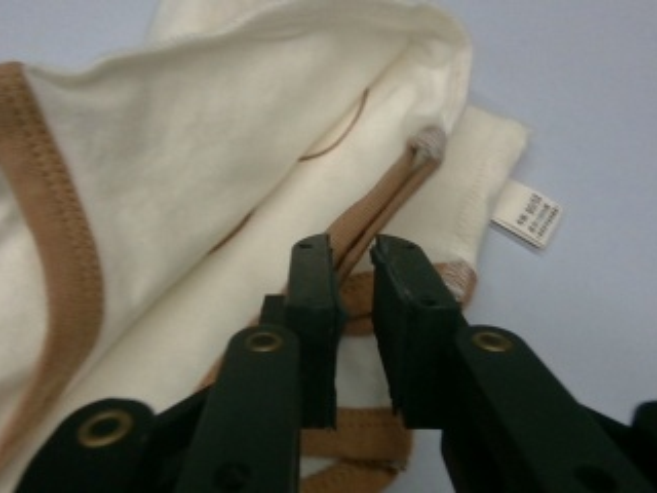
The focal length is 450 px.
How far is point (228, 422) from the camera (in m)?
0.05
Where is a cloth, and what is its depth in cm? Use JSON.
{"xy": [189, 206], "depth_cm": 11.6}
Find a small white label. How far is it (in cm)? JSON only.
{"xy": [528, 214], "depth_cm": 14.7}
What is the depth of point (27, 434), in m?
0.09
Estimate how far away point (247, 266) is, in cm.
11.7
